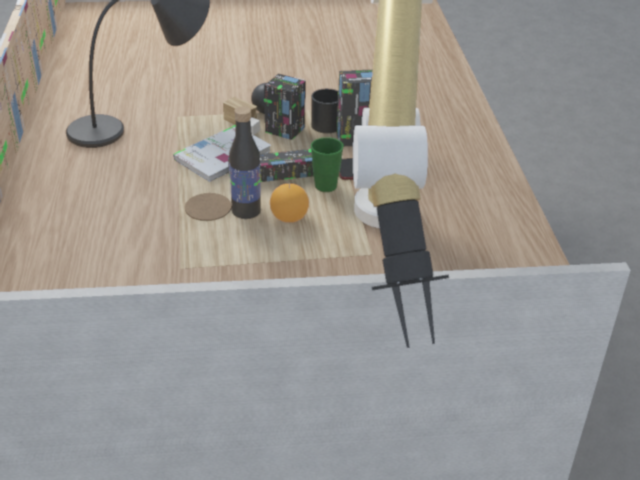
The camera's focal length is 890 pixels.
[request] How far does the book at column 212, row 154 lie from the point of view of this shot?
[reply] 1.95 m
[request] Say which is more distant from the camera: the surface at column 220, row 133 or the bottle at column 244, row 168.
[reply] the surface at column 220, row 133
[request] Guess how far the mug at column 324, row 110 is from the lens.
[reply] 2.02 m
[request] the camera and the cup at column 326, row 163 more than 2.6 m apart? (yes/no)
[reply] no
